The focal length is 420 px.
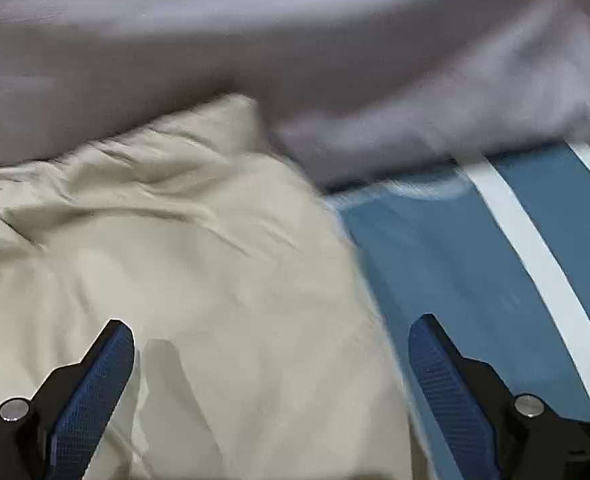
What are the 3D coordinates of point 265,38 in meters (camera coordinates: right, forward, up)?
(-0.011, 0.146, 0.077)

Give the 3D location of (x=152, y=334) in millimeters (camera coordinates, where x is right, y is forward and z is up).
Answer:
(-47, 129, -32)

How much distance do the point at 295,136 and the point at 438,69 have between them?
82 mm

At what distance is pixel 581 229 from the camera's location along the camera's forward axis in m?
0.225

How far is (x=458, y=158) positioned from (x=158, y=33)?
0.577 ft

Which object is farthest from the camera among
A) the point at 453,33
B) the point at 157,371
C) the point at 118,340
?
the point at 453,33

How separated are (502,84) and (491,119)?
0.022 m

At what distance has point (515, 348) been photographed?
0.590 ft

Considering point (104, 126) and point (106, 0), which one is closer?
point (106, 0)

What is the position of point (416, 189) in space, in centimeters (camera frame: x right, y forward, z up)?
(7.2, 23.7, 2.9)

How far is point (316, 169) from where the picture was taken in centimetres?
20.2

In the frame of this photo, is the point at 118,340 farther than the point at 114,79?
No

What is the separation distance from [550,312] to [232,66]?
0.654 ft

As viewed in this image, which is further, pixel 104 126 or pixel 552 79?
pixel 552 79

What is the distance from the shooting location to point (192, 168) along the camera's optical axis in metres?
0.157

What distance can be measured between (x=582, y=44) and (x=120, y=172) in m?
0.301

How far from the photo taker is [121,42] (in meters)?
0.129

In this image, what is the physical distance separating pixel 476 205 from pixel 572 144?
12.9 cm

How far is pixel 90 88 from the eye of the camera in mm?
141

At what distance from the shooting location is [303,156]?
0.195 m

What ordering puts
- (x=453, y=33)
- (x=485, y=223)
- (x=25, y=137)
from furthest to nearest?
1. (x=485, y=223)
2. (x=453, y=33)
3. (x=25, y=137)

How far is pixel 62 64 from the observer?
12.9 centimetres

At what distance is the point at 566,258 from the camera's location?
0.692 ft
